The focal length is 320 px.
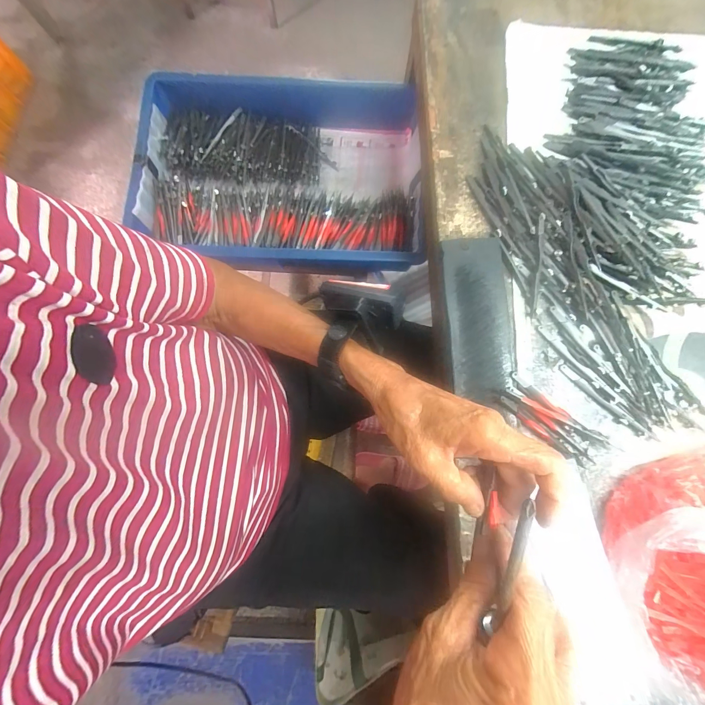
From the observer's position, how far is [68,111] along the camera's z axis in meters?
1.03

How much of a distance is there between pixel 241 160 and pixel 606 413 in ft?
1.91

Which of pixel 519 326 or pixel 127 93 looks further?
pixel 127 93

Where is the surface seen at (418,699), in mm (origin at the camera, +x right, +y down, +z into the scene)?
(32, 169, 155)

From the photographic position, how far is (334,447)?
1.677 ft

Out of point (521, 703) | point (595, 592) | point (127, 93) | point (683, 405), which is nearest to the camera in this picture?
point (521, 703)

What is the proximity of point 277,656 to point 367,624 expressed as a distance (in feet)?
0.72

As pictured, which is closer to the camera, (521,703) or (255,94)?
(521,703)

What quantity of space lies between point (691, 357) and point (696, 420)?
0.06 metres

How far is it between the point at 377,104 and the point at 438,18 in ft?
0.45

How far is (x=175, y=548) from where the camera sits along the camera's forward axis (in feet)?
0.81

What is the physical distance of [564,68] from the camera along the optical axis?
1.211 ft

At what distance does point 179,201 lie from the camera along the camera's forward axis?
1.548 feet

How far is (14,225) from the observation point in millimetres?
159

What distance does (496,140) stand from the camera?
13.62 inches

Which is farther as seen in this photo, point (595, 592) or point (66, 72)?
point (66, 72)

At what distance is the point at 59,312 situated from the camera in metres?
0.18

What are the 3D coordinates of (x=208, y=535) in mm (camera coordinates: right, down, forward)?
(-122, 156, 271)

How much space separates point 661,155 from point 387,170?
13.51 inches

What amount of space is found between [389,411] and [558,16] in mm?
533

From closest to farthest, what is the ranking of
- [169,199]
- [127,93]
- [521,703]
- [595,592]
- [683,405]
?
[521,703]
[595,592]
[683,405]
[169,199]
[127,93]

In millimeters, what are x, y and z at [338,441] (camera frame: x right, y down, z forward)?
(-24, 146, 524)

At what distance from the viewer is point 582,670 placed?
24.4 cm
